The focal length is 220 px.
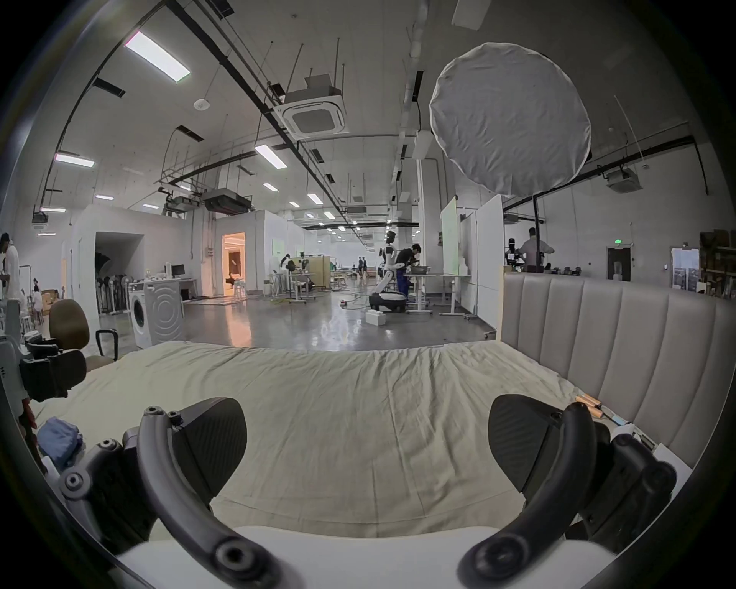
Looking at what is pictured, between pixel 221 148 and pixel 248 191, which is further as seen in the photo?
pixel 248 191

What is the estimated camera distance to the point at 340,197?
769.4cm

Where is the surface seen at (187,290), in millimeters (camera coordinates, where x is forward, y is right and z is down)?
(5470, -5893, -161)

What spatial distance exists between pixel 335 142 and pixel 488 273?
234.21 inches

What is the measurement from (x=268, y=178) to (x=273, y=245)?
2480mm

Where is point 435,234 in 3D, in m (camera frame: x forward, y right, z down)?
(5.560, 1.803, -1.625)

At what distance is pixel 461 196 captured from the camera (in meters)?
5.951

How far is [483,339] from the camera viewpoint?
92.05 inches

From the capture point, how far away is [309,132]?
2905 mm

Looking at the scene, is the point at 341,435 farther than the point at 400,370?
No

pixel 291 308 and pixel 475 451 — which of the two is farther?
pixel 291 308

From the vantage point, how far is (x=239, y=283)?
6.030m

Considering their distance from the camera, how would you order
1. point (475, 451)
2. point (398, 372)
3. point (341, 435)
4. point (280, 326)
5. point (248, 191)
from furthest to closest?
point (248, 191)
point (280, 326)
point (398, 372)
point (341, 435)
point (475, 451)

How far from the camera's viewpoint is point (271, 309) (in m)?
4.645

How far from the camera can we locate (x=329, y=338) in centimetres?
275.1

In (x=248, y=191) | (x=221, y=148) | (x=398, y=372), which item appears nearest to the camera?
(x=398, y=372)

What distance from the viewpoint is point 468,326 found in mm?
2919

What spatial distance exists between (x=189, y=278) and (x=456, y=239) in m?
7.848

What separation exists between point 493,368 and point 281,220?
8.040 meters

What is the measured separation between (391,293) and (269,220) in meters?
5.261

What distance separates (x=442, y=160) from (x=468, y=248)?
143.42 inches

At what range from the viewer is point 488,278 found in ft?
8.888

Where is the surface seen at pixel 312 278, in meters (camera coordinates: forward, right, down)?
(6.964, -1.820, -0.539)
